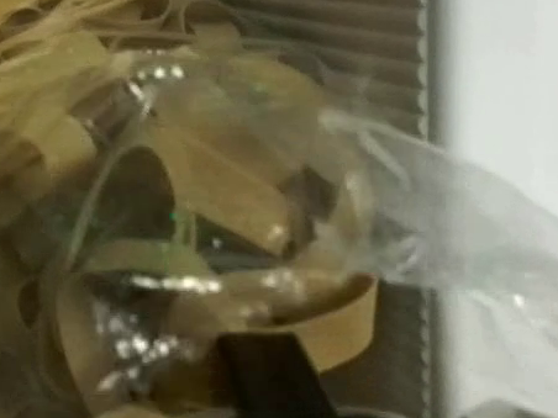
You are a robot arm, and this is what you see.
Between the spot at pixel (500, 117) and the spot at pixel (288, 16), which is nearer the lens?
spot at pixel (500, 117)
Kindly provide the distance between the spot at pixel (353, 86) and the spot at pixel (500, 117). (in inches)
1.6
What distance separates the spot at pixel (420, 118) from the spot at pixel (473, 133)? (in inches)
0.5
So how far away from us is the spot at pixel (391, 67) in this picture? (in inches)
9.1
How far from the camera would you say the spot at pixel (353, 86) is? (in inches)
9.8
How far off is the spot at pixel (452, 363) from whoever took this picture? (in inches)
9.4
